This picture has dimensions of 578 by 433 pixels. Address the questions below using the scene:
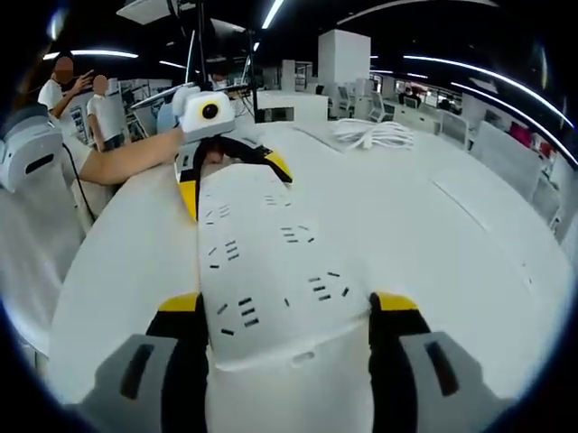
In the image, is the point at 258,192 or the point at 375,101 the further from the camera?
the point at 375,101

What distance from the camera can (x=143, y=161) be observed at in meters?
0.304

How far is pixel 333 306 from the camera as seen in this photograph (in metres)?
0.091

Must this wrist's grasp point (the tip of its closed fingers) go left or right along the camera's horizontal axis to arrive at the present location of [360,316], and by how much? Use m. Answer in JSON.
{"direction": "right", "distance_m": 0.028}

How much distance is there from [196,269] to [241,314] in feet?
0.244

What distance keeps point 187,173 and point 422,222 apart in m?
0.287

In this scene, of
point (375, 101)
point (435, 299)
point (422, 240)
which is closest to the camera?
point (435, 299)

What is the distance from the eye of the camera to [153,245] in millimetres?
162

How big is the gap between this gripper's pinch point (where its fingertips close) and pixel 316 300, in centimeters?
3.5

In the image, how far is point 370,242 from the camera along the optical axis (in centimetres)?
16.6

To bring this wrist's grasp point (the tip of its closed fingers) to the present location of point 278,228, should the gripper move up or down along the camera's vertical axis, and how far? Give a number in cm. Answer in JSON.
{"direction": "up", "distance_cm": 4.5}

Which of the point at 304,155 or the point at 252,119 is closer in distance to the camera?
the point at 304,155

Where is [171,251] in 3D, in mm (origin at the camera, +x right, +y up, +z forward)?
(-114, -36, 159)

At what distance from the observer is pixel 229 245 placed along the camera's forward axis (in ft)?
0.439

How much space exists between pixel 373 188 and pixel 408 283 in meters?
0.146

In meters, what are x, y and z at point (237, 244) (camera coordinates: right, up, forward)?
(-0.037, -0.022, 0.134)

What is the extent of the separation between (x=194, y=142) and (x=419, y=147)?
553 millimetres

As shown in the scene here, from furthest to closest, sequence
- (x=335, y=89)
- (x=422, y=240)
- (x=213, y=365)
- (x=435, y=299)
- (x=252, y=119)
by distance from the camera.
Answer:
1. (x=335, y=89)
2. (x=252, y=119)
3. (x=422, y=240)
4. (x=435, y=299)
5. (x=213, y=365)

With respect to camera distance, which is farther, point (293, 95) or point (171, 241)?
point (293, 95)

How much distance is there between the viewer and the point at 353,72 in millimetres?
3426

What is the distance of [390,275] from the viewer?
136mm

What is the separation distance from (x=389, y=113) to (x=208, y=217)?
329.0 centimetres

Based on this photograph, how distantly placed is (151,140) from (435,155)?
0.694 metres

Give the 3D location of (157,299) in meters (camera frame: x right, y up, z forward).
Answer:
(-0.107, -0.069, 0.117)

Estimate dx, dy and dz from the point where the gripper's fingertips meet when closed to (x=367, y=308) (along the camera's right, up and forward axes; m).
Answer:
(0.033, 0.002, -0.036)

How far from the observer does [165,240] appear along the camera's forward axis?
0.169m

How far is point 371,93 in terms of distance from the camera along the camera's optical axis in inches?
107.49
